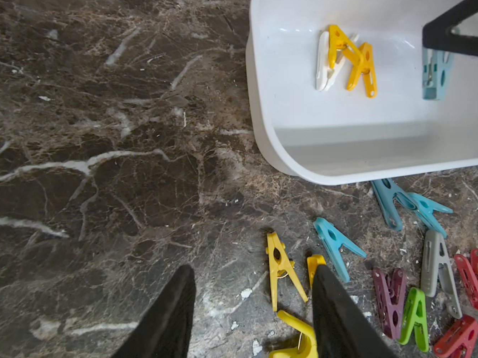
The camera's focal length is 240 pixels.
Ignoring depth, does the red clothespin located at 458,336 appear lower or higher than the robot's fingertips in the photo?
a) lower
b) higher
a)
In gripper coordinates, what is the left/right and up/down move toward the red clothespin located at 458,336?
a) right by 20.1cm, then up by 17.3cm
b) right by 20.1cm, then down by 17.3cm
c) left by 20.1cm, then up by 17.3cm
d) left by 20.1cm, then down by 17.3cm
b)
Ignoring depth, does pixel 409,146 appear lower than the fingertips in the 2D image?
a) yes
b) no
b)
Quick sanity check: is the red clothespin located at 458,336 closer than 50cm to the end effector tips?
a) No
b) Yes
b)
